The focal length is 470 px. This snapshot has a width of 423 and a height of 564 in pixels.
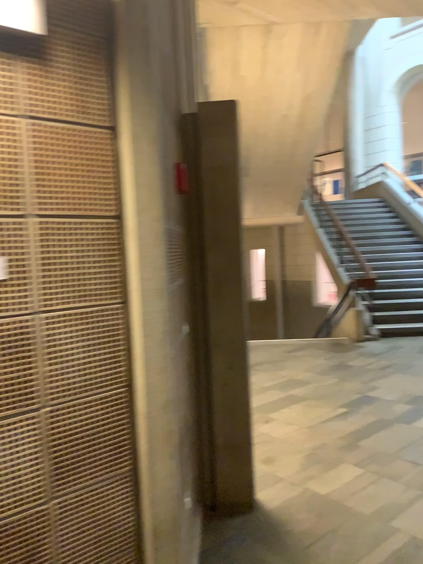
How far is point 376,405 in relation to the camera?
4.19m

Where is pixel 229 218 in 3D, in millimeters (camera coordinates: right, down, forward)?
(91, -337, 2533)

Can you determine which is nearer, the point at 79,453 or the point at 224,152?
the point at 79,453

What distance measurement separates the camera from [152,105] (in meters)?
1.47

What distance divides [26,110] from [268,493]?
2.46m

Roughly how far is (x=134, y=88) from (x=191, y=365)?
164 cm

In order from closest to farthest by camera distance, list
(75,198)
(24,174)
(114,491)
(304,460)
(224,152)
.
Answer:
(24,174) < (75,198) < (114,491) < (224,152) < (304,460)

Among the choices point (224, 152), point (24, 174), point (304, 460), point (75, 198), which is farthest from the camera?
point (304, 460)

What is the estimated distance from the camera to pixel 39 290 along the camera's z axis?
48.6 inches

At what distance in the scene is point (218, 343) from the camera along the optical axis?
258cm

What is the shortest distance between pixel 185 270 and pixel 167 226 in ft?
1.41

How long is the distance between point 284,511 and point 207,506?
43 centimetres

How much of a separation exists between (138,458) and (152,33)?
62.4 inches

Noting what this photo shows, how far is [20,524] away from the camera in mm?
1212

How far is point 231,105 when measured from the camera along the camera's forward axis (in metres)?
2.57

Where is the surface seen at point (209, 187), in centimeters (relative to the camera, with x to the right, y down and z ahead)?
(-2, -50, 252)

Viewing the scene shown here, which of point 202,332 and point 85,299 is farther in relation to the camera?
point 202,332

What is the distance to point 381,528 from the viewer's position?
239cm

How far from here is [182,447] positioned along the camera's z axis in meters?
2.06

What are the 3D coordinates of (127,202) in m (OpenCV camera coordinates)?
(-0.25, -0.23, 1.38)

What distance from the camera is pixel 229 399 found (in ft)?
8.52

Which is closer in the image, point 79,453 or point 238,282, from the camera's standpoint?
point 79,453

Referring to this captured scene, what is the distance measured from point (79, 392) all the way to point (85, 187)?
57 centimetres
